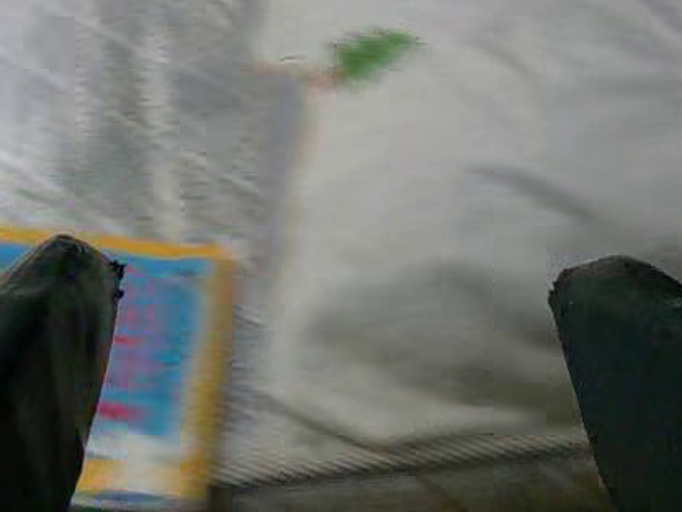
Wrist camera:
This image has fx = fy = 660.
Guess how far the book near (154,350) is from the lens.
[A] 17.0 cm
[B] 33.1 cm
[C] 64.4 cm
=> B
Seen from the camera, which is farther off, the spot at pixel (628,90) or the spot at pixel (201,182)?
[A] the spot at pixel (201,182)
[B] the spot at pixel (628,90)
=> A
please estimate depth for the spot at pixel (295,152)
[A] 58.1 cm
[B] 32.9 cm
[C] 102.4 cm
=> B
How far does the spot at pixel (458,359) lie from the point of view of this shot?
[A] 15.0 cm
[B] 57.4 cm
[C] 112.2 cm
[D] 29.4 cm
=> D
